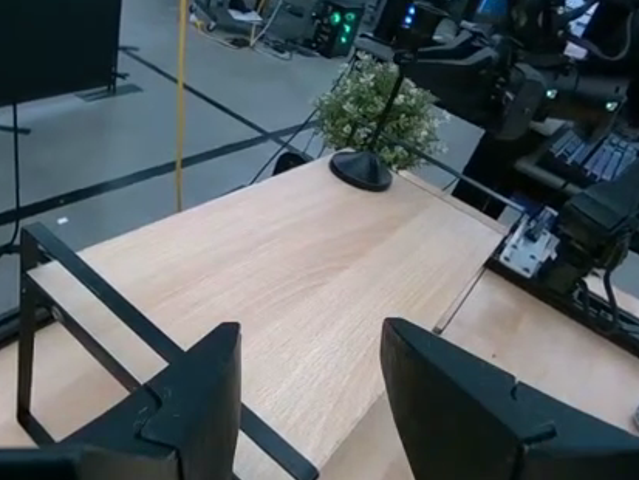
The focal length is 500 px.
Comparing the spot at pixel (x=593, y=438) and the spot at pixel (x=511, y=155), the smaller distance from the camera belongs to the spot at pixel (x=593, y=438).
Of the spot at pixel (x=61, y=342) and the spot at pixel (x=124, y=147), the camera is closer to the spot at pixel (x=61, y=342).
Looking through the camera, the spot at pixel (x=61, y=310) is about 26.6 cm away.
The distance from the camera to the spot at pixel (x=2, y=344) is 38.7 cm.
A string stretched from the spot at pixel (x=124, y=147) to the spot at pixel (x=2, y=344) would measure 222.7 cm.
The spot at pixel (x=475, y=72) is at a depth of 45.3 cm.
